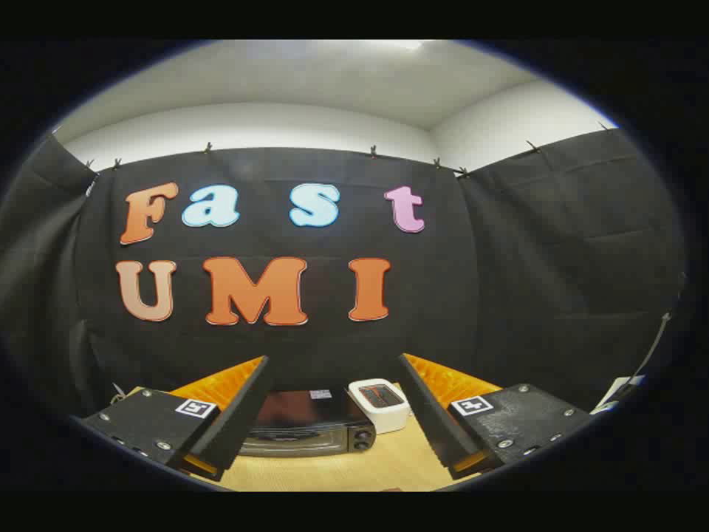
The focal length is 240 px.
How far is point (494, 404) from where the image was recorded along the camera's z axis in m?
0.068

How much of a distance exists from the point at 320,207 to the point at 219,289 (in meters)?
0.497

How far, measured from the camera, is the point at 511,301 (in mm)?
895

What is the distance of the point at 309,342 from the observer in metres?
0.810

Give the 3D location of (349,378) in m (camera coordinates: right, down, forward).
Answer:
(-0.011, 0.495, 0.838)

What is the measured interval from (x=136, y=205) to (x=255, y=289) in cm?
65.6

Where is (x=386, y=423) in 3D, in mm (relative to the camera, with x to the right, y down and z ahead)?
(89, 440, 470)

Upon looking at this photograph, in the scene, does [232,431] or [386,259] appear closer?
[232,431]

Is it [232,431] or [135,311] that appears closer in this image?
[232,431]

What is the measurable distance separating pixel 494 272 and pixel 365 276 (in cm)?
61.4

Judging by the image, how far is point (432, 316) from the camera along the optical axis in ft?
3.209

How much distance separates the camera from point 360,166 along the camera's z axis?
954mm

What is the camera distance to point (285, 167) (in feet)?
2.791

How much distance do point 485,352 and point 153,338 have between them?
1.431 metres

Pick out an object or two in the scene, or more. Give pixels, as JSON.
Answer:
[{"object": "wooden table", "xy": [337, 473]}, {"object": "black toaster oven", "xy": [311, 424]}]

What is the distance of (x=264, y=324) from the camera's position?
2.525 feet

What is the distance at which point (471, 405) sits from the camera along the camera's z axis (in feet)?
0.234

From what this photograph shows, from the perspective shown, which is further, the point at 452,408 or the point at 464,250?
the point at 464,250
